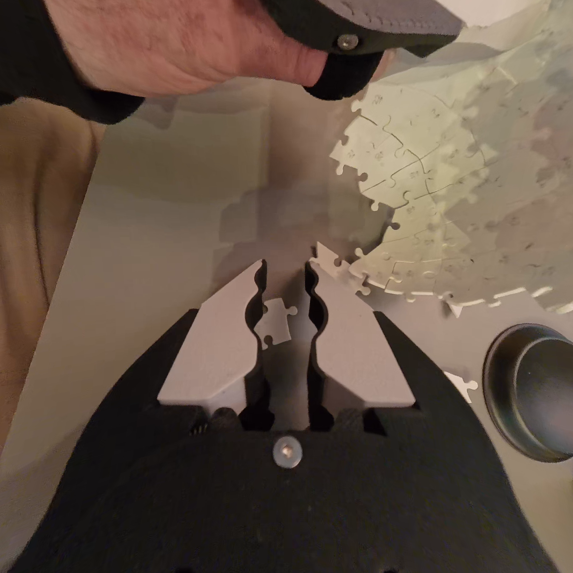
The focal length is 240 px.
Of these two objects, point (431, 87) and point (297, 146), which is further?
point (297, 146)

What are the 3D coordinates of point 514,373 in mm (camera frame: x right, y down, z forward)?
(149, 57, 157)

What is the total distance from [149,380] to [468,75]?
19.0cm

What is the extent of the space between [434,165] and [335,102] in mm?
94

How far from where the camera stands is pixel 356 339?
0.268 ft

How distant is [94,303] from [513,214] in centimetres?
23.9

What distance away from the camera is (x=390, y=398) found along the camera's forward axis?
0.06 metres

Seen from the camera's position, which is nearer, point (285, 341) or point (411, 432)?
point (411, 432)

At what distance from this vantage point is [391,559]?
0.04 m

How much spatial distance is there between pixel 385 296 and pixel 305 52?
13.5cm

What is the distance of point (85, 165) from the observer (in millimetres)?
164

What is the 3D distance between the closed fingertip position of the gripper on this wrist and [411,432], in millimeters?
112

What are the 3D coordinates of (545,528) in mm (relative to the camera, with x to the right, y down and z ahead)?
(166, 155, 154)

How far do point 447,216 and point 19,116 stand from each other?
283 millimetres

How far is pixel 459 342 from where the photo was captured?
6.61 inches

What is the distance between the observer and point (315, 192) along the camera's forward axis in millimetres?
172

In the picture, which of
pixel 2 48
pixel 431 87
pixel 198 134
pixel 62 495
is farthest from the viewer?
pixel 198 134

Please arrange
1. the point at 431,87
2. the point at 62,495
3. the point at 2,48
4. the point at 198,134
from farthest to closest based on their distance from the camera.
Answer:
the point at 198,134, the point at 431,87, the point at 2,48, the point at 62,495

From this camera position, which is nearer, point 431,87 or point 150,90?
point 150,90

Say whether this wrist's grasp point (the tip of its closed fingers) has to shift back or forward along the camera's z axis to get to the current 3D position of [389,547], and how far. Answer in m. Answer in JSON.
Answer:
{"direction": "back", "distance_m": 0.114}

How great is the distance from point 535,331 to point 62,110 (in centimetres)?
36.3

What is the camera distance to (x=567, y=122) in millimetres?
107

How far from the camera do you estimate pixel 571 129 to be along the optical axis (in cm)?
10.7

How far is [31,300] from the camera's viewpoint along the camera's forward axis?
142 mm

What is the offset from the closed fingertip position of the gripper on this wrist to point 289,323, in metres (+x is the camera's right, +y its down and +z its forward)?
(0.001, 0.038, 0.000)

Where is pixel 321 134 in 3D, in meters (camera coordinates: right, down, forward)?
(0.026, -0.114, 0.181)

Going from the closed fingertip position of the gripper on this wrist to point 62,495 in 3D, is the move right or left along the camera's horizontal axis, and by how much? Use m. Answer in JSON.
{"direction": "left", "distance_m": 0.044}
